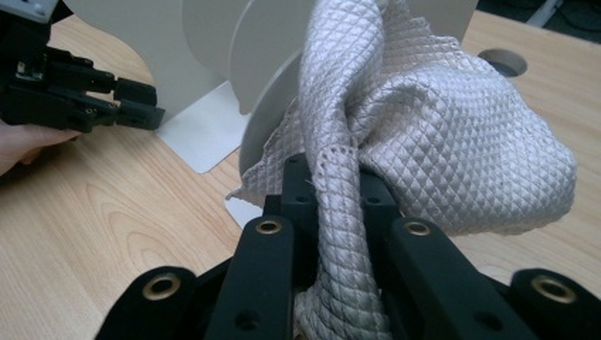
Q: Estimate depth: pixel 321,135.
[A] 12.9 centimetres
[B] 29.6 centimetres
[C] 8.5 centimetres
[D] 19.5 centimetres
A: [C]
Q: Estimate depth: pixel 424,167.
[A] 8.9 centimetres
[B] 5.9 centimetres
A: [A]
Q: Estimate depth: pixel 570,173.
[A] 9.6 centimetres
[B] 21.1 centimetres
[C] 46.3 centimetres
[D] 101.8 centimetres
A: [A]
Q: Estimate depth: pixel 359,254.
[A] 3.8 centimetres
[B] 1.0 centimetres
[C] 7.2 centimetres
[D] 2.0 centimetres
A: [C]
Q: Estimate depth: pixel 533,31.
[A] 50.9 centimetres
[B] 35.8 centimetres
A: [B]
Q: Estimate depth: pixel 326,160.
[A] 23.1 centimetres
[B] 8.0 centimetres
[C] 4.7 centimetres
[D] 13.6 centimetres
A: [B]
